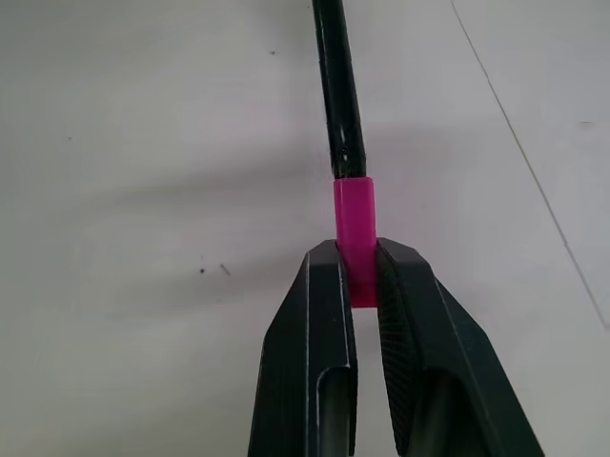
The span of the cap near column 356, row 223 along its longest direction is 31 mm.
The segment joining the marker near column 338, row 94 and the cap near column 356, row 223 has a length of 33 mm.
